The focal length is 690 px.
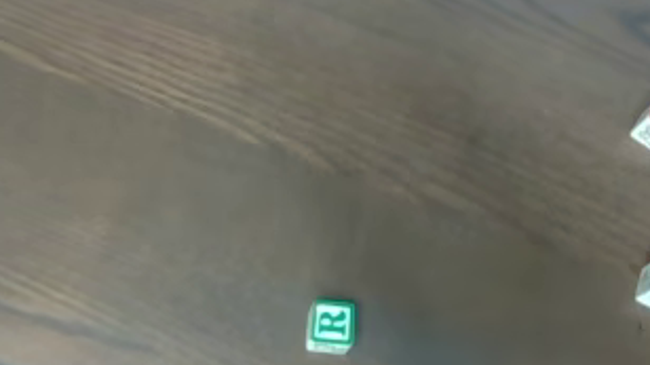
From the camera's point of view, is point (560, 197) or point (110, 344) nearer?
point (110, 344)

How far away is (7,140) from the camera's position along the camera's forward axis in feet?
1.741

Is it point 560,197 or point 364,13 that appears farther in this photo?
point 364,13

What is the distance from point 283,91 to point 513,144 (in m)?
0.195

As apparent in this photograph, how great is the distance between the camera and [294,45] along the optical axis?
1.963 feet

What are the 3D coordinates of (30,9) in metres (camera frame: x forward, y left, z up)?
(0.585, 0.256, 0.150)

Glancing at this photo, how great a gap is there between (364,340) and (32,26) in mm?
382

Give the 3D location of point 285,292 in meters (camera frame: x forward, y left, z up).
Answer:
(0.505, 0.030, -0.081)

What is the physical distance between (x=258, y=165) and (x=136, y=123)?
10.6 centimetres

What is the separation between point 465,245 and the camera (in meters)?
0.537

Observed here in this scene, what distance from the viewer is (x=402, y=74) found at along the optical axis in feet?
1.960

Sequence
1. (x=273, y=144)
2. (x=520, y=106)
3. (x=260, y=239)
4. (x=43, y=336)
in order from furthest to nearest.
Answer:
(x=520, y=106), (x=273, y=144), (x=260, y=239), (x=43, y=336)

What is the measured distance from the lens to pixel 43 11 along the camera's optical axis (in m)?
0.586

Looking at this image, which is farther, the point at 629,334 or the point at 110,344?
the point at 629,334

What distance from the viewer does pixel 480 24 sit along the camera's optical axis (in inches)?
24.73

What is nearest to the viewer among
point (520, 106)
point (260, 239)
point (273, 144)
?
point (260, 239)

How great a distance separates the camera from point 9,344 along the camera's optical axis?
0.465m

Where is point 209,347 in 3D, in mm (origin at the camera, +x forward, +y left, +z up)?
(481, 83, -118)

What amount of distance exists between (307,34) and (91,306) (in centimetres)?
29.2

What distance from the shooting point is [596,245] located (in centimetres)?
54.9

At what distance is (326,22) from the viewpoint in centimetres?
61.2

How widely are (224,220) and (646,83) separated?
1.270 ft

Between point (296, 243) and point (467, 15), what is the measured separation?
26.8 centimetres
